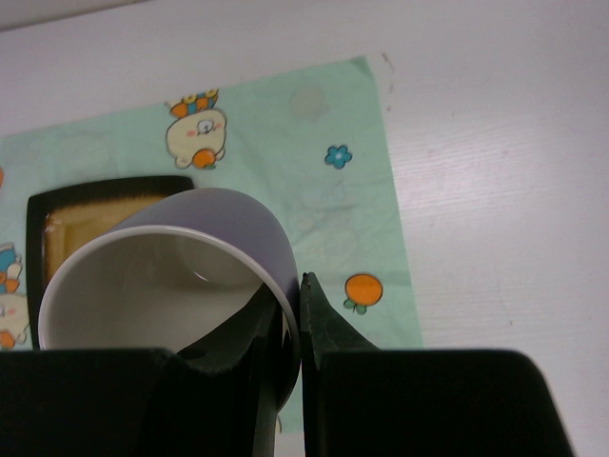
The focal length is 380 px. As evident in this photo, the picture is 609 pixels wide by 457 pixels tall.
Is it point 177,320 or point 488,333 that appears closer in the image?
point 177,320

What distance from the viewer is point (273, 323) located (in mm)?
92

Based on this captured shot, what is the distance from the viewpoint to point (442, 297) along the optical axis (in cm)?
35.1

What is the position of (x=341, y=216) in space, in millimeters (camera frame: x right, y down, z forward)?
(34, -14, 366)

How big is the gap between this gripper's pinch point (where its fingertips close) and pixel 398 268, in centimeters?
22.7

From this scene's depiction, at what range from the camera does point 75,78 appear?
0.418 metres

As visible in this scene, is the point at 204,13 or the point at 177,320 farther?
the point at 204,13

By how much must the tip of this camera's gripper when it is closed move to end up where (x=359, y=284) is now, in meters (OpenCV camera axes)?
(0.056, 0.031, 0.212)

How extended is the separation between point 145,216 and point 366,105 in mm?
297

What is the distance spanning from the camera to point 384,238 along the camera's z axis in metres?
0.359

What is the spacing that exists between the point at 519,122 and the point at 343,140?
0.534 ft

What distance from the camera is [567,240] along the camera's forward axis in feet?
1.104

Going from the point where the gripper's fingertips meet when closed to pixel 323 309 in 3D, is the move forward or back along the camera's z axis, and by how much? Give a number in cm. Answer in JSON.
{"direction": "back", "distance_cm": 4.8}

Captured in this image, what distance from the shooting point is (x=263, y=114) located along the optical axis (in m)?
0.382

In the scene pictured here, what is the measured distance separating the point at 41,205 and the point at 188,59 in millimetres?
219

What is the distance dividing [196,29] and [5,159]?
0.873ft

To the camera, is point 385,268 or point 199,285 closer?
point 199,285

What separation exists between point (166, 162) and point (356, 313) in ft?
0.820

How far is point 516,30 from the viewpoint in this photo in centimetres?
34.9

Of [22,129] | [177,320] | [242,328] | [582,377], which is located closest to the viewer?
[242,328]

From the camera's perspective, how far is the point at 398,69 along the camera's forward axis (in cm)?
36.4

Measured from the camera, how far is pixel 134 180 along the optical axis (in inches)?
14.93

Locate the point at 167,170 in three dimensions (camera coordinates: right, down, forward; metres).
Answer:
(-0.146, -0.064, 0.396)

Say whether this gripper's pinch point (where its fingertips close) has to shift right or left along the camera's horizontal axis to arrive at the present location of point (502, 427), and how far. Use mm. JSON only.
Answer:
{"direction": "right", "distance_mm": 21}

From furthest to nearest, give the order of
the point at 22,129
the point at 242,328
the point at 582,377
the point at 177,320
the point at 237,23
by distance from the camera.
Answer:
the point at 22,129 > the point at 237,23 > the point at 582,377 > the point at 177,320 > the point at 242,328

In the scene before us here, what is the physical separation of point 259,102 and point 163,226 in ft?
1.005

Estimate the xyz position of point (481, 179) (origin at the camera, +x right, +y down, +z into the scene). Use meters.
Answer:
(0.163, -0.048, 0.349)
